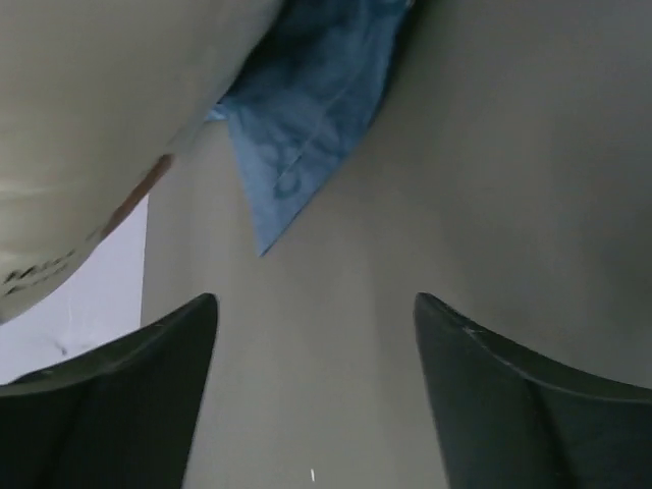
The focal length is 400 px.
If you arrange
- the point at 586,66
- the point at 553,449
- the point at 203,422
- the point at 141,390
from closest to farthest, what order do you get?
the point at 553,449 < the point at 141,390 < the point at 586,66 < the point at 203,422

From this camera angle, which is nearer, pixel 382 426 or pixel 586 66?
pixel 586 66

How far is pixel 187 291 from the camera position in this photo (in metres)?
0.547

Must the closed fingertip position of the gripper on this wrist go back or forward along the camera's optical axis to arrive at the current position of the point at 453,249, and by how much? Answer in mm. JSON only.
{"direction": "forward", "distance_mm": 69}

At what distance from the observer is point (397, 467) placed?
23.0 centimetres

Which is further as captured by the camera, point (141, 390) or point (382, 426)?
point (382, 426)

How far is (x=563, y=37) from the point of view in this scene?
18.6 centimetres

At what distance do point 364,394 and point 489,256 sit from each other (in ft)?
0.404

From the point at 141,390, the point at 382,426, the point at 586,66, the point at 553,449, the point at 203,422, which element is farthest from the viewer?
the point at 203,422

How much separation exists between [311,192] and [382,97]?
93mm

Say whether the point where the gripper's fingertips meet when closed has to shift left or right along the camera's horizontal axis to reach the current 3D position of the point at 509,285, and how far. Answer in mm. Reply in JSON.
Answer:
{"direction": "right", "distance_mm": 91}

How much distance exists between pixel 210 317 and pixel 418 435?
0.487 feet

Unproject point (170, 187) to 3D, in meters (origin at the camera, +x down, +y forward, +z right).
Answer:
(-0.110, 0.691, -0.280)

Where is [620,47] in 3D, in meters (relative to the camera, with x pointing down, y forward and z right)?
(-0.087, 0.167, 0.124)

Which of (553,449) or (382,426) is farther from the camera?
(382,426)

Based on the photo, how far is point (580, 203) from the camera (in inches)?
6.73

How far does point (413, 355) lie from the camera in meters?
0.232

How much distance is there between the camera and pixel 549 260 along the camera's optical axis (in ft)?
0.582

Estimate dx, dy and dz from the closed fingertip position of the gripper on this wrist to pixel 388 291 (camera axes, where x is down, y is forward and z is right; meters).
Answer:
(0.006, 0.104, 0.041)

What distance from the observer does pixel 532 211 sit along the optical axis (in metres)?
0.187

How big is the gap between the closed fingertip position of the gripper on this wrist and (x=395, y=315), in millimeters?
108

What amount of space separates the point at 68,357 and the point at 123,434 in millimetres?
800

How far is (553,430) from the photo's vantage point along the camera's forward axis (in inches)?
2.42

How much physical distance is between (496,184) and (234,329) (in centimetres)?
30.6

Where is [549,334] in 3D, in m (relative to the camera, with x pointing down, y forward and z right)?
(0.037, 0.174, 0.097)

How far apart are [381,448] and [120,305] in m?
0.713

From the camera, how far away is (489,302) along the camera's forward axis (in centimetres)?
19.7
